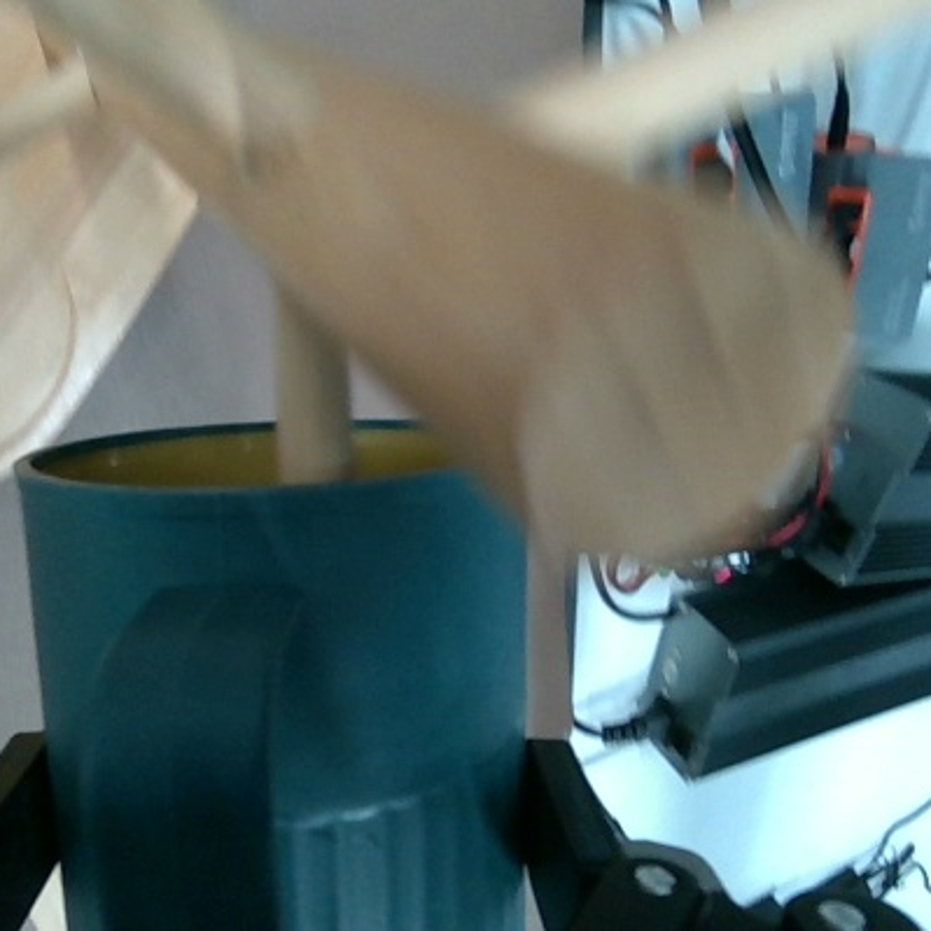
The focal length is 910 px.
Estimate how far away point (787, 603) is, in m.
0.552
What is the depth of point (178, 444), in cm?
16.5
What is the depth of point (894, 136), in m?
0.449
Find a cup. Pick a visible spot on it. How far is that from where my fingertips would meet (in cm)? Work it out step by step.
Where the fingertips would meet: pixel (291, 800), depth ~ 16.4 cm
Cup: pixel (365, 799), depth ~ 11.1 cm
Forward = object depth - fingertip depth = 11.1 - 16.4 = -5.3 cm
Right of the fingertips ~ 1.2 cm
Down from the fingertips ~ -2.0 cm
Distance = sqrt(forward**2 + right**2 + down**2) = sqrt((-5.3)**2 + 1.2**2 + (-2.0)**2) = 5.8 cm
